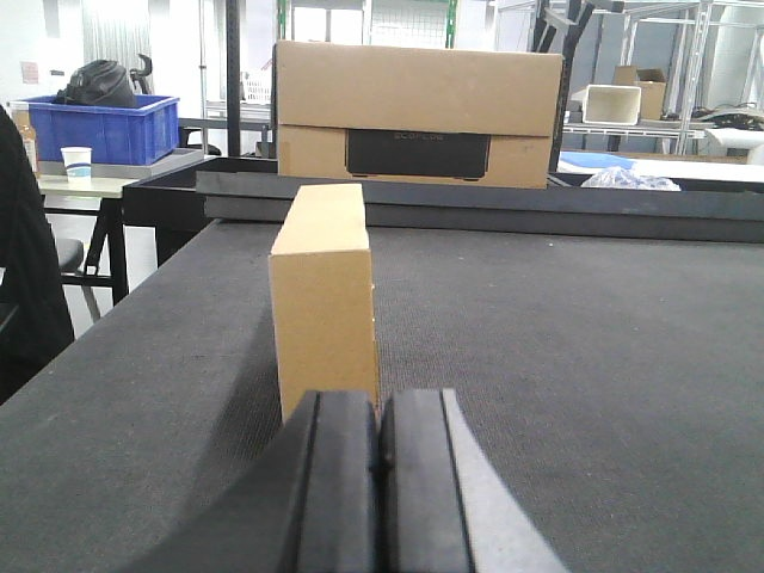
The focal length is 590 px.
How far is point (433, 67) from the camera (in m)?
0.944
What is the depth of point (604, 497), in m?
0.360
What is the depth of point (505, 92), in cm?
96.4
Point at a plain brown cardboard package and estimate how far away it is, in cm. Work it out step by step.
Location: (319, 263)
Edge pixels: (273, 304), (371, 297)
Size in pixels = √((371 − 273)² + (304 − 297)²) = 98 px
Real size ≈ 5.3 cm
Depth = focal length × real size / size in pixels = 590 × 5.3 / 98 = 31.9 cm
